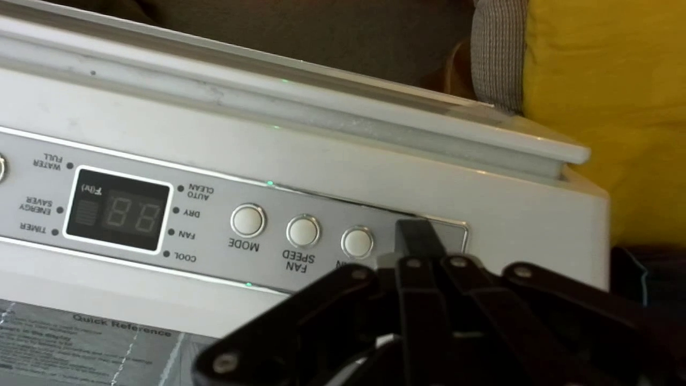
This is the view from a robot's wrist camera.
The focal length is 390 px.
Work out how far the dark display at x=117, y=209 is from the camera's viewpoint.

7.1 in

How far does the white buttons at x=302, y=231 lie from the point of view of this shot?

7.3 in

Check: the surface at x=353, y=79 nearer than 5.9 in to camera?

no

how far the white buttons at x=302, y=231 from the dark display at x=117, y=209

3.3 in

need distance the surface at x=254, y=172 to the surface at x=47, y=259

3.9 in

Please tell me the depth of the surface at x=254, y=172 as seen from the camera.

7.2 in

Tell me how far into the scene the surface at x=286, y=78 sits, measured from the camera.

7.6 in

